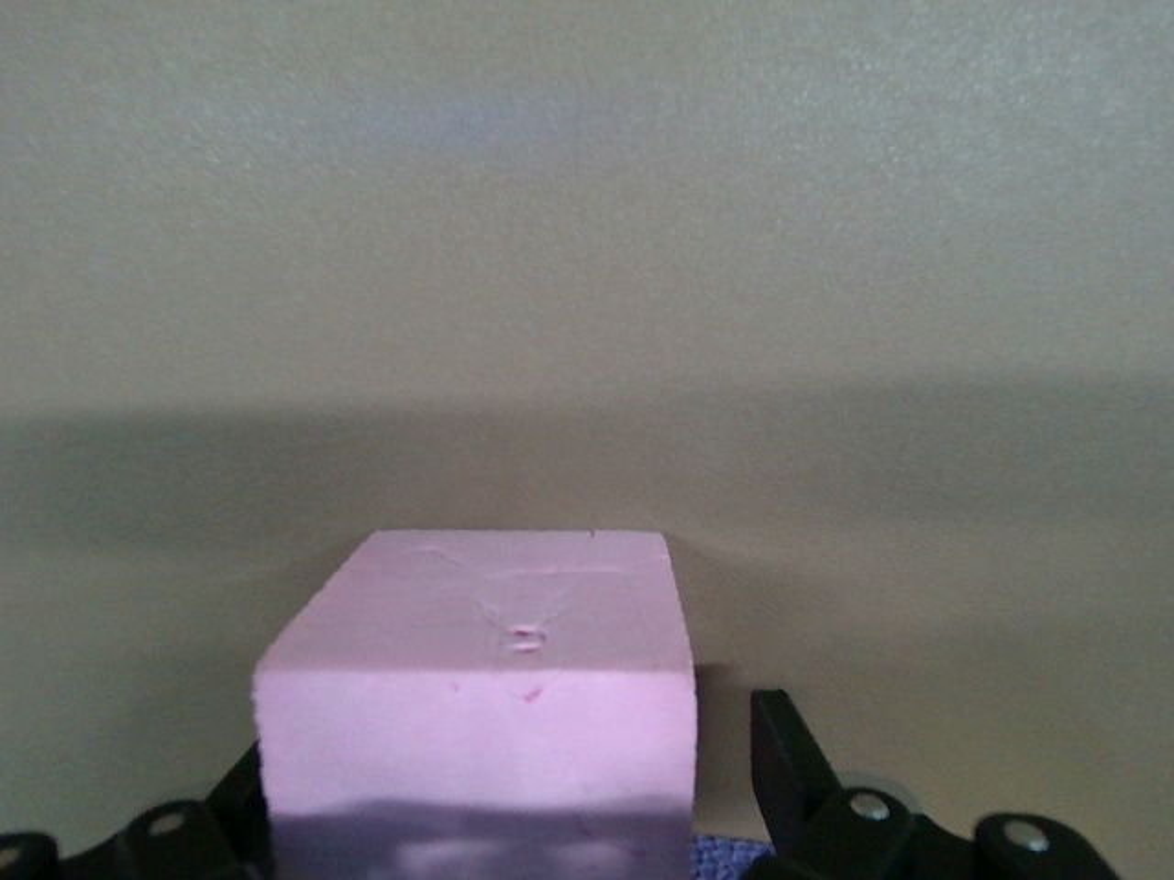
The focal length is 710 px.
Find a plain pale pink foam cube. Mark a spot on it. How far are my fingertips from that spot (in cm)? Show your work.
Where the fingertips would meet: at (544, 701), depth ≈ 16.4 cm
Plain pale pink foam cube: at (481, 714), depth ≈ 10.1 cm
Forward = object depth - fingertip depth = 10.1 - 16.4 = -6.3 cm
Right of the fingertips ≈ -0.5 cm
Down from the fingertips ≈ -2.1 cm
Straight-line distance = √(forward² + right² + down²) = √((-6.3)² + (-0.5)² + (-2.1)²) = 6.7 cm
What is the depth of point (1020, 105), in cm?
13.8
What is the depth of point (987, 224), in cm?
14.3
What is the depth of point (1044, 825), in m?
0.10
